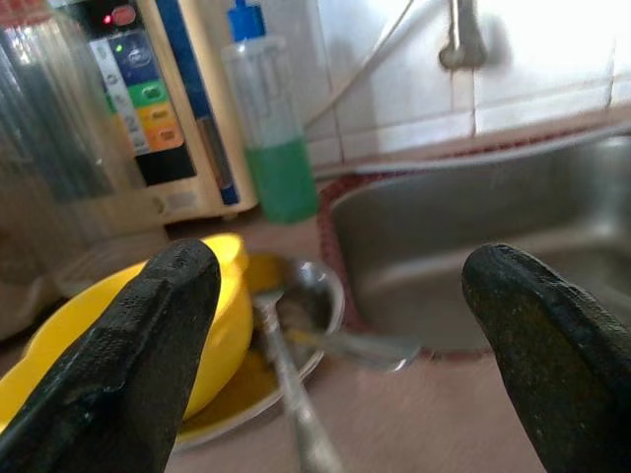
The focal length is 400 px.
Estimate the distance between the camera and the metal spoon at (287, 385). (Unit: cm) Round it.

Roughly 17 cm.

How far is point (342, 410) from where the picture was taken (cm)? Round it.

19 cm, roughly.

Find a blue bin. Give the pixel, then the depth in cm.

No blue bin in view, so I can't say.

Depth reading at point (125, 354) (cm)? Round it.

The camera is 6 cm from point (125, 354).

